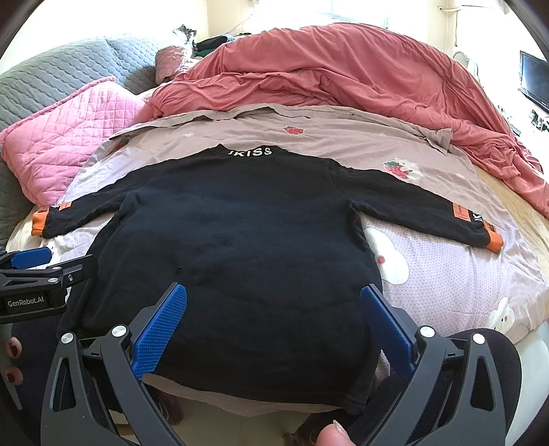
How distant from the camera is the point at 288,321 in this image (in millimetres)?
200

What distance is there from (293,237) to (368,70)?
0.741 meters

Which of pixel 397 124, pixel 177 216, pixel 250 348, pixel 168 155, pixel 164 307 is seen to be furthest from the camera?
pixel 397 124

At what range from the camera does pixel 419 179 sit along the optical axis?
0.387 m

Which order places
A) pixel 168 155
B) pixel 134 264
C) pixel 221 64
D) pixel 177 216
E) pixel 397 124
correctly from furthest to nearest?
1. pixel 221 64
2. pixel 397 124
3. pixel 168 155
4. pixel 177 216
5. pixel 134 264

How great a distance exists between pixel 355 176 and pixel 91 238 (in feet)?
1.651

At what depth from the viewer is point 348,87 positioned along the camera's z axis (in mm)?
600

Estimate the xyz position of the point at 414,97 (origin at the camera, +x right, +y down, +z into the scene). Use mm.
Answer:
(550, -495, 600)

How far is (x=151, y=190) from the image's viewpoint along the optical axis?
36.2 centimetres

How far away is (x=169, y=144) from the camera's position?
20.35 inches

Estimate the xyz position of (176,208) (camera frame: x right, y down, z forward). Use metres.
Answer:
(-0.159, -0.024, 0.321)

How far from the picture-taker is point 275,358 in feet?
0.576

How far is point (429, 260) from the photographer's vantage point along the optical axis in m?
0.242

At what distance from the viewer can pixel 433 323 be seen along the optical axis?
182mm

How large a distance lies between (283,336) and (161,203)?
0.289 m

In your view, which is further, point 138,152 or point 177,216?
point 138,152

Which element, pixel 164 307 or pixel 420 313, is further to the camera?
pixel 420 313

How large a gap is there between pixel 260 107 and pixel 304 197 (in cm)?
44.0

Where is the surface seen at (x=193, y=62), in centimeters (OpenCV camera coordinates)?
(-51.0, -102.0, 101.2)

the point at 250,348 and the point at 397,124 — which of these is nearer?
the point at 250,348

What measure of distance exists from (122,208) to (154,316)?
12.23 inches

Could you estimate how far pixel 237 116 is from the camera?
645mm
